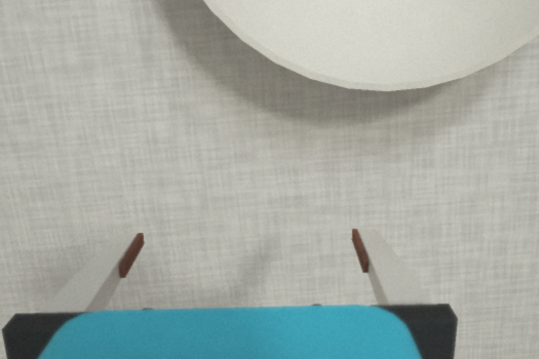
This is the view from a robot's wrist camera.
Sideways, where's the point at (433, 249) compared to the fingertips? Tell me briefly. Something like 3.9 inches to the right.
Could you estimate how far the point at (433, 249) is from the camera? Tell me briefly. It's roughly 10.2 inches from the lens.
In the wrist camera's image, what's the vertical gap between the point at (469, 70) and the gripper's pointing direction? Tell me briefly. Just 1.8 inches up.
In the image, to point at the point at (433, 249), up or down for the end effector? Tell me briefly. Down.
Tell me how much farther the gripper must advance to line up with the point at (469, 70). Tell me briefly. Close to 2.1 inches.
